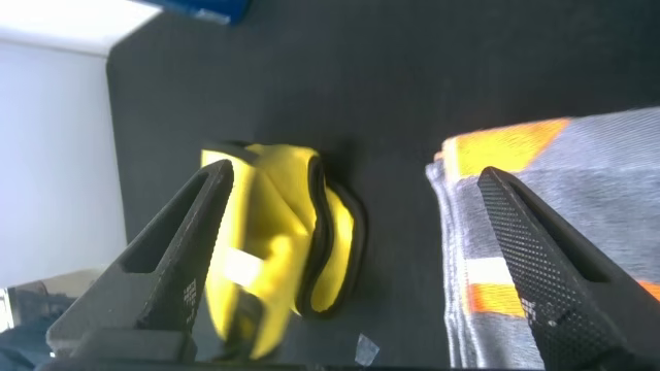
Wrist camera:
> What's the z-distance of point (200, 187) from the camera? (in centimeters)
10.5cm
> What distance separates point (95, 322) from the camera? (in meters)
0.065m
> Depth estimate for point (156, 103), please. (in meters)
0.501m
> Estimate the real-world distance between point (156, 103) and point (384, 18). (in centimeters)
39.5cm
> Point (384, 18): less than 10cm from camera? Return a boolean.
false
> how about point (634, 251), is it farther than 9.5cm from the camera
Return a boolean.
true
